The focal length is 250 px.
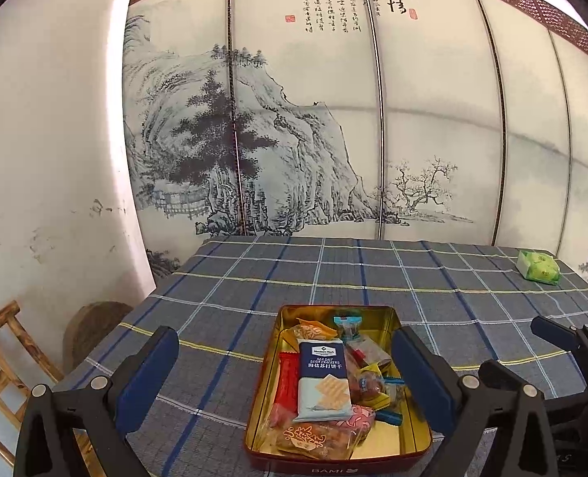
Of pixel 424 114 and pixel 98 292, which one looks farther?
pixel 98 292

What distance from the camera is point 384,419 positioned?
0.711 ft

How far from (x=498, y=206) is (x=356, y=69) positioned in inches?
28.21

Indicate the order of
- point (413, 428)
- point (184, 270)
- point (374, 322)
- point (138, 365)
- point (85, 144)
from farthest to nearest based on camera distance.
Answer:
point (85, 144) > point (184, 270) > point (374, 322) > point (413, 428) > point (138, 365)

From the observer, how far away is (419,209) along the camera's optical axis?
81.7 centimetres

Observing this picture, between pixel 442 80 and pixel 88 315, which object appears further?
pixel 88 315

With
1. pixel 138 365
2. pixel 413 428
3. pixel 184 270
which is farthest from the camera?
pixel 184 270

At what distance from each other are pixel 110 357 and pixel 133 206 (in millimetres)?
803

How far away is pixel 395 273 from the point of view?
1.804ft

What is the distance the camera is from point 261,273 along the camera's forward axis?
570 millimetres

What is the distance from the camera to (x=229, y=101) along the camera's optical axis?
0.750 meters

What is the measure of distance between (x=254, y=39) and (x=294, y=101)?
281 mm

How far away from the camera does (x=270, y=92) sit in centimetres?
73.4

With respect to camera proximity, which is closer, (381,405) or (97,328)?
(381,405)

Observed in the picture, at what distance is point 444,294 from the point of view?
1.479ft

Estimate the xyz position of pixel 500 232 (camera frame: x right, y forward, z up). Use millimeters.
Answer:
(815, 753, 41)

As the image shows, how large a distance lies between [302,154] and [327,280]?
1.515 ft

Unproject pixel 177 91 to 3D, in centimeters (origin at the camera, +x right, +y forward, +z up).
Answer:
(-41.5, 73.5, 54.5)

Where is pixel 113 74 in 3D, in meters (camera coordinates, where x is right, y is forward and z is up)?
(-0.744, 0.689, 0.718)

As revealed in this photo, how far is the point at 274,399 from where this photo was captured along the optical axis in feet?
0.816

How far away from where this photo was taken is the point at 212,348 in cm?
34.4

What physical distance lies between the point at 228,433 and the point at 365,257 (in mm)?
526

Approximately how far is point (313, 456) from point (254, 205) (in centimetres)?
79.9
